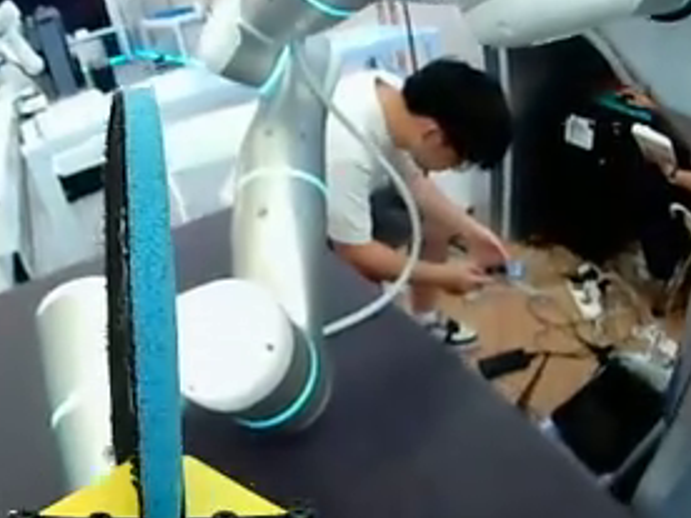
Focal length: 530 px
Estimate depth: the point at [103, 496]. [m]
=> 0.086 metres.
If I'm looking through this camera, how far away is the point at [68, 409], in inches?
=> 13.3 inches.
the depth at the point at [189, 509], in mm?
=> 87 millimetres.
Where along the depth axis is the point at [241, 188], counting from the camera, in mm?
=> 529 millimetres.
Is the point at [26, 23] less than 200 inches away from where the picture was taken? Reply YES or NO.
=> YES.
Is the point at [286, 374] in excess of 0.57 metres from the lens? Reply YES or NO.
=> NO.
